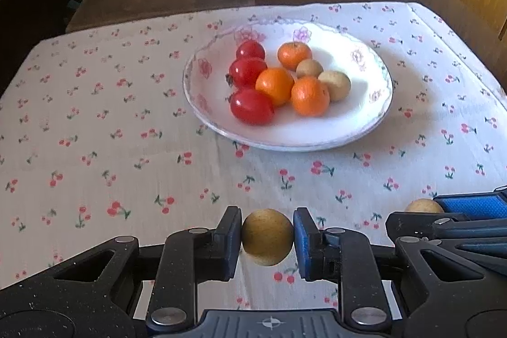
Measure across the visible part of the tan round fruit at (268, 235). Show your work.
Physical span ≈ 2.5 cm
Edge pixels: (268, 208), (268, 266)
Span in the image = 266 − 208 = 58 px
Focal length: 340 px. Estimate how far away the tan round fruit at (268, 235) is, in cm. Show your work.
Distance from the camera = focal length × physical span / span in the image = 340 × 2.5 / 58 = 14.7 cm
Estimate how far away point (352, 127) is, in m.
0.279
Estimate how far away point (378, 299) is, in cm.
6.6
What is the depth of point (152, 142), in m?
0.277
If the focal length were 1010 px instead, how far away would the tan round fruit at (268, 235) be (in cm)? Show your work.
Distance from the camera = focal length × physical span / span in the image = 1010 × 2.5 / 58 = 43.5 cm
